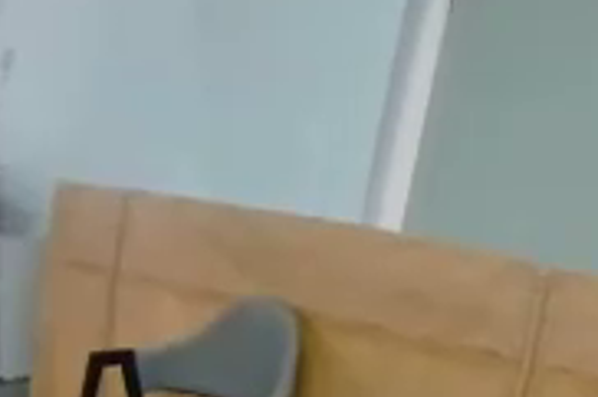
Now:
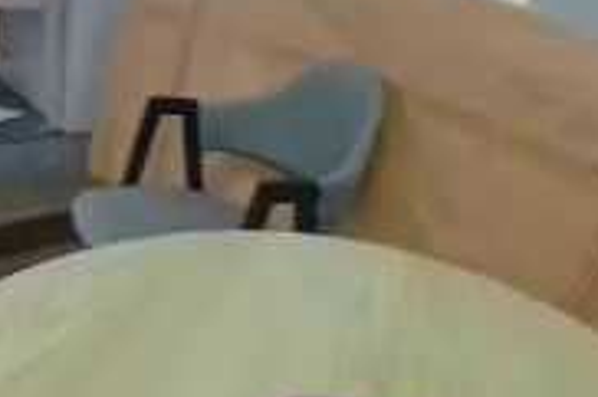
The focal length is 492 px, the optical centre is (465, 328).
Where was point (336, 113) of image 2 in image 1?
[259, 347]
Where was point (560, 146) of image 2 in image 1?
[453, 340]
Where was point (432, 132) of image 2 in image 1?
[344, 348]
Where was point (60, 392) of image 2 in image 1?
out of view
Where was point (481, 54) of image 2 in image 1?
[372, 276]
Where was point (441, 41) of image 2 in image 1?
[337, 270]
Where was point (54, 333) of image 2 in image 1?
out of view
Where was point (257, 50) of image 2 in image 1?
[179, 294]
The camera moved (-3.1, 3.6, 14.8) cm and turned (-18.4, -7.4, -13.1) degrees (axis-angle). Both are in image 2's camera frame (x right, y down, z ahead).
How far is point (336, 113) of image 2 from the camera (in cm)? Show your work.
Same point in image 1: (259, 347)
Lens distortion: too large to triangulate
Depth by eye ~ 96.1 cm
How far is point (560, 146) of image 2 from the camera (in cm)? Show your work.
Same point in image 1: (453, 340)
Lens distortion: too large to triangulate
Depth by eye ~ 84.5 cm
